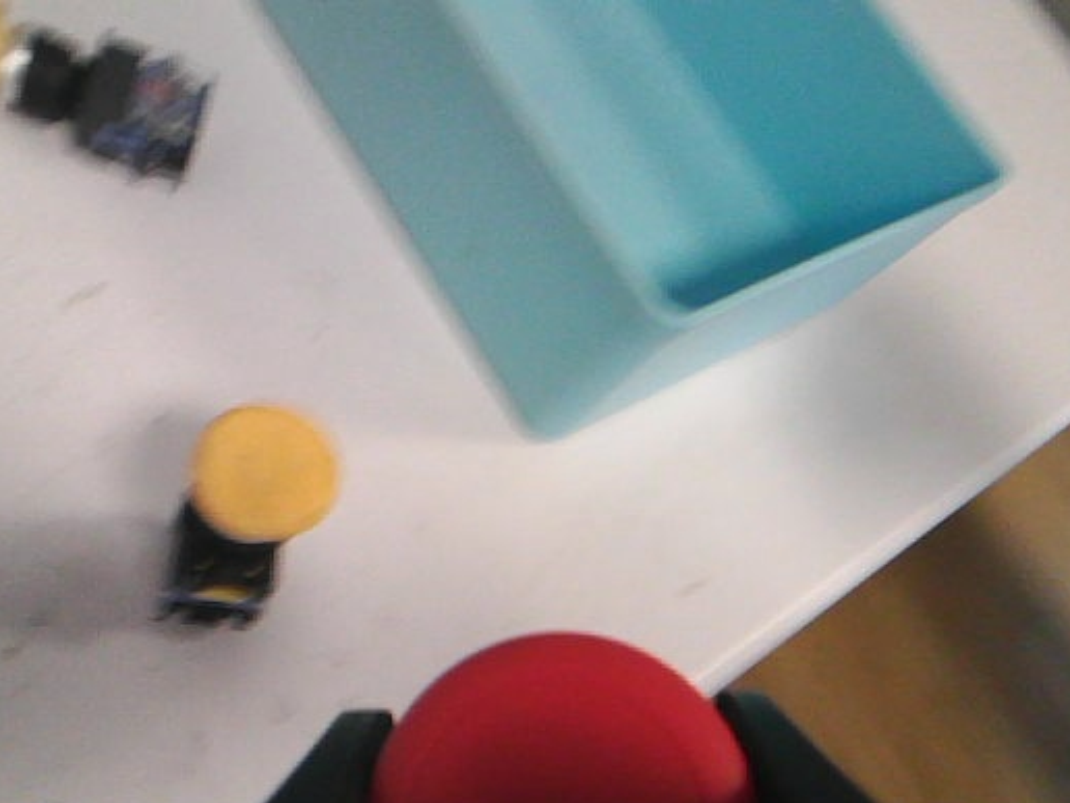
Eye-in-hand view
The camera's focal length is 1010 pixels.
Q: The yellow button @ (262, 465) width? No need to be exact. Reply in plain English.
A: The true width of the yellow button @ (262, 465) is 4 centimeters.
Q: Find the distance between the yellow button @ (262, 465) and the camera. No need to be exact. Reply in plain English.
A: In this image, the depth of the yellow button @ (262, 465) is roughly 27 centimeters.
